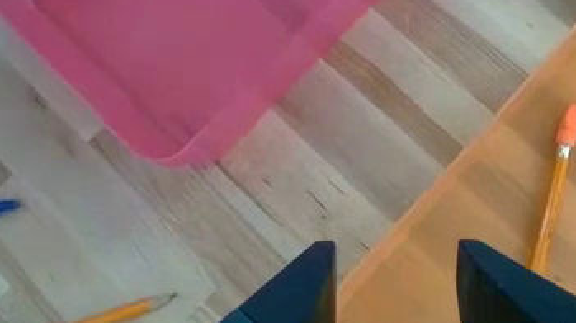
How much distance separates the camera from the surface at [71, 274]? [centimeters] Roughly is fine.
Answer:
32
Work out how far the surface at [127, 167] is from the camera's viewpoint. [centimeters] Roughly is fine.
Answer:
33
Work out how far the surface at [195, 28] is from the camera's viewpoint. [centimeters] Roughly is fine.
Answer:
34
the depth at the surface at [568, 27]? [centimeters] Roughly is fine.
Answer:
31
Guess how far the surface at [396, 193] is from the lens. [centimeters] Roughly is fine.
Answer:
31
